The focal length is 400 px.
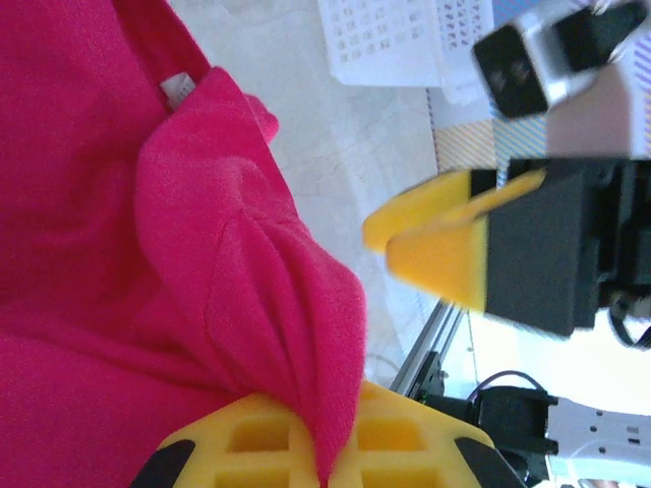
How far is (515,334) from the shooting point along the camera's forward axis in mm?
717

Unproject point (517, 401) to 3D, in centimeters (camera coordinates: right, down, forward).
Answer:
(20.7, 16.3, 41.5)

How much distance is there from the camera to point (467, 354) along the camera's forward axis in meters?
0.735

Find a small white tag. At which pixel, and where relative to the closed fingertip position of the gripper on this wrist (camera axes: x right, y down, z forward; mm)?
(178, 88), offset (-66, -107, 90)

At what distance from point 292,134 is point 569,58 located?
18.5 cm

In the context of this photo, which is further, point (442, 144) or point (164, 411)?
point (442, 144)

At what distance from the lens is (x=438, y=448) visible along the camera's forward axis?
0.197 feet

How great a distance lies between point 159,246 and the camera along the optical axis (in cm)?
11.5

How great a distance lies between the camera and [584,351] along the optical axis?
65.5 centimetres

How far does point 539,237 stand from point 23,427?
177 millimetres

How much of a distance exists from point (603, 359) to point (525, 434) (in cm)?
36.4

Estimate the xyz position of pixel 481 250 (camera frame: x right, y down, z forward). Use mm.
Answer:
(54, 2, 133)

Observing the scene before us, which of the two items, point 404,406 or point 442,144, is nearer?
point 404,406

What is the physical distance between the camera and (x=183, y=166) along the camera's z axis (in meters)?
0.137

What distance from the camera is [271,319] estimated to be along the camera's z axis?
0.087m

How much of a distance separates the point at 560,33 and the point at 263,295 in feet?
0.523

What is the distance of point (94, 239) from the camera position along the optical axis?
0.486 feet
